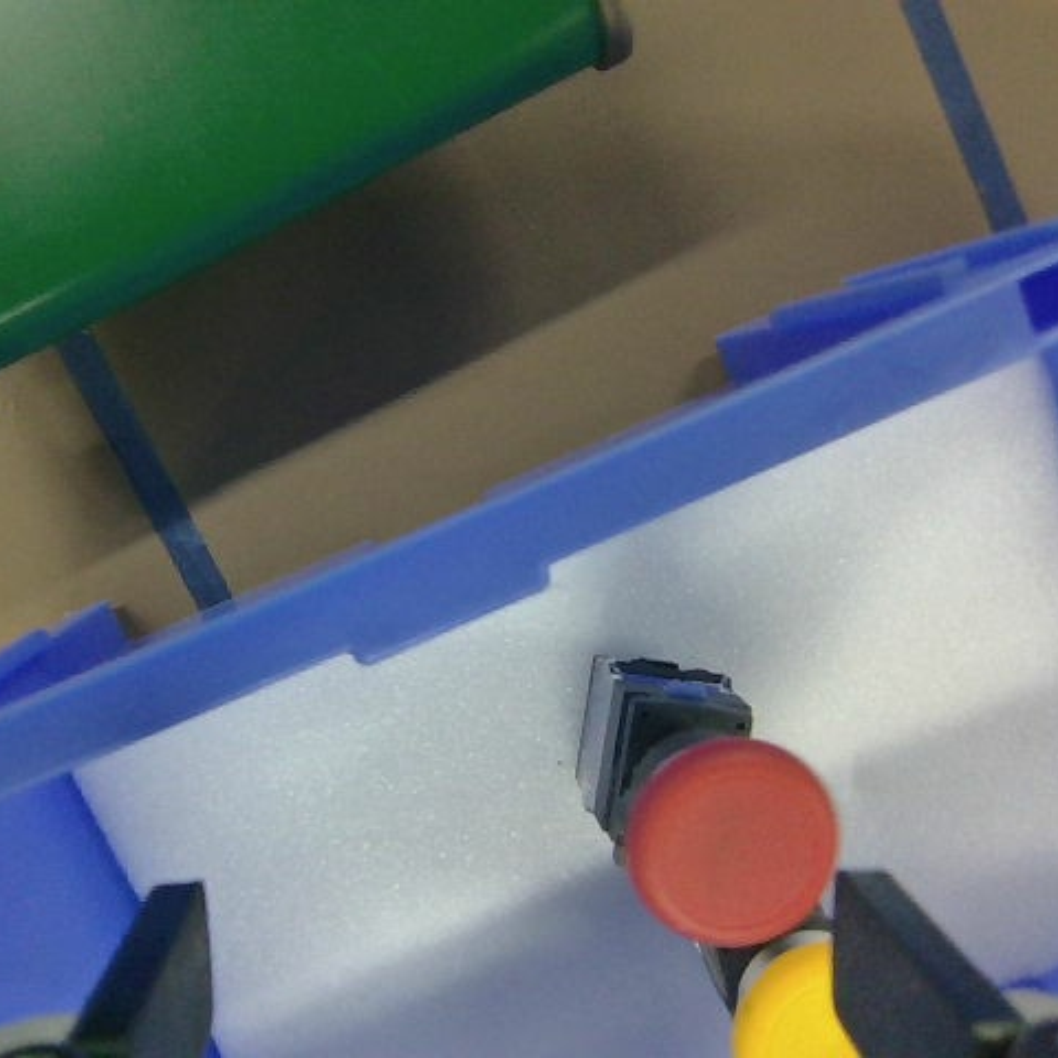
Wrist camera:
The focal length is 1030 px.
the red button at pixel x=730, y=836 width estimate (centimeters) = 3.7
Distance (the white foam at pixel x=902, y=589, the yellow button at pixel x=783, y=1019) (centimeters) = 11.8
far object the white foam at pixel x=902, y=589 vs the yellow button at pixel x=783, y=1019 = white foam
